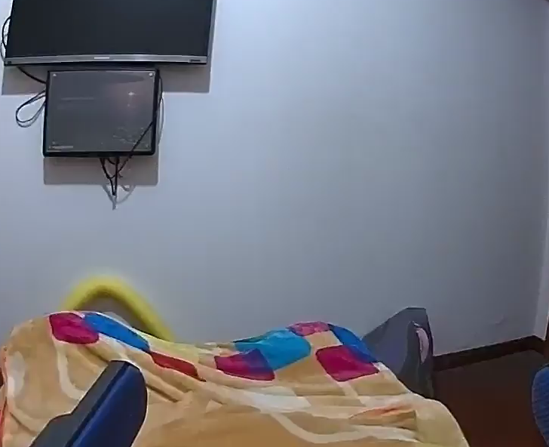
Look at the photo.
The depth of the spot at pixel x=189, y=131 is 161.2 cm.
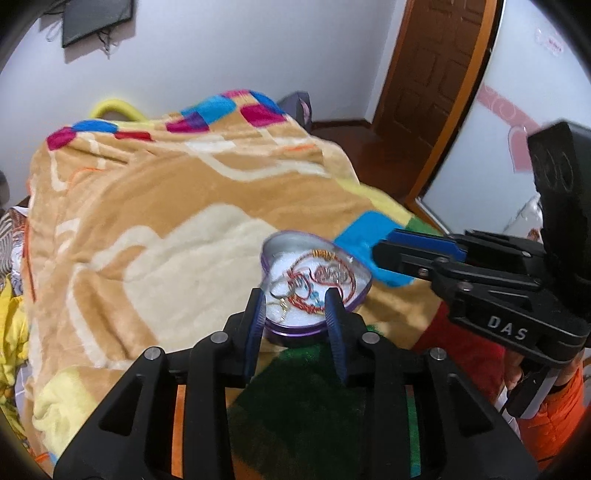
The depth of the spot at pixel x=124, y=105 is 79.4 cm.
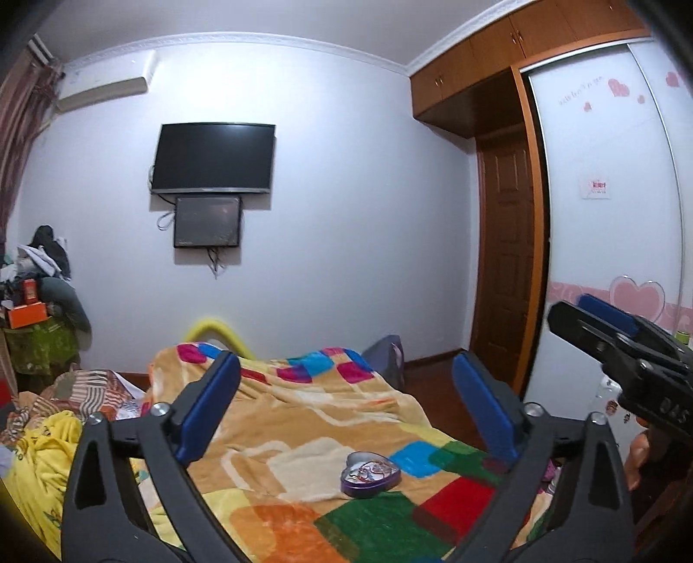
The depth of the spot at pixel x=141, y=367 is 127.1 cm.
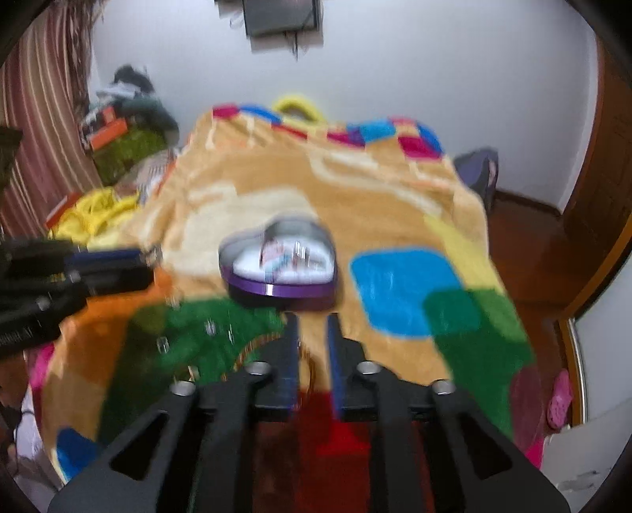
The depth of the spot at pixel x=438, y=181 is 46.8 cm.
